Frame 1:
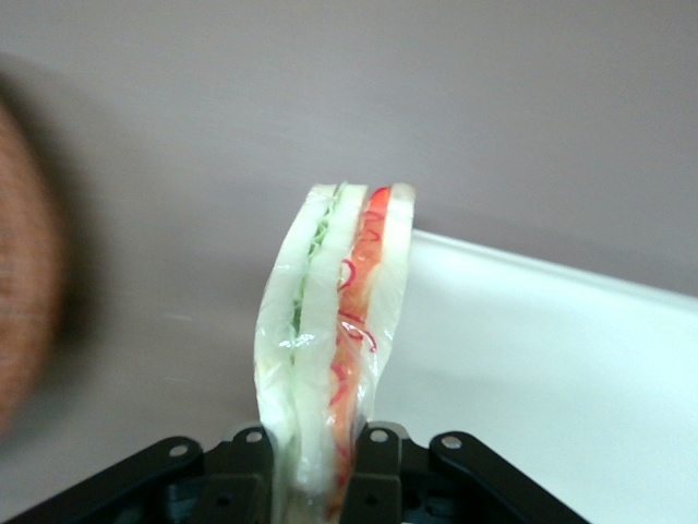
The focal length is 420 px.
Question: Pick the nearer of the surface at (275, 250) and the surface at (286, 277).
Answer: surface at (286, 277)

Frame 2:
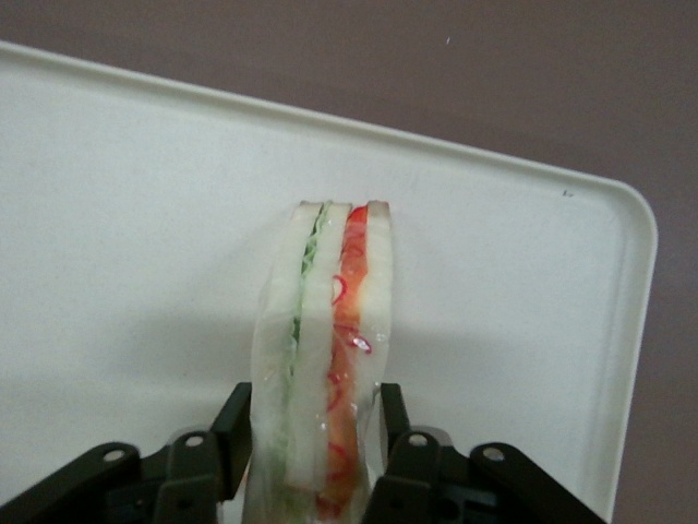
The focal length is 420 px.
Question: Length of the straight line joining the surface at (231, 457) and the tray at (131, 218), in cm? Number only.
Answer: 13.2

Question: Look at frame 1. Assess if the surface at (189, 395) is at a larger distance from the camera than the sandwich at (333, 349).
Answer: yep

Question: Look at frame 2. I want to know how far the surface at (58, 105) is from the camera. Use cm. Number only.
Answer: 19.6

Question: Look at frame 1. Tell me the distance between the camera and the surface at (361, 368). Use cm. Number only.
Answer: 12.3

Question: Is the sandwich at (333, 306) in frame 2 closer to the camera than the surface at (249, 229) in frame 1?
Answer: yep

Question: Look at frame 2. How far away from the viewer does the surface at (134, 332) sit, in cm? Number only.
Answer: 20.5

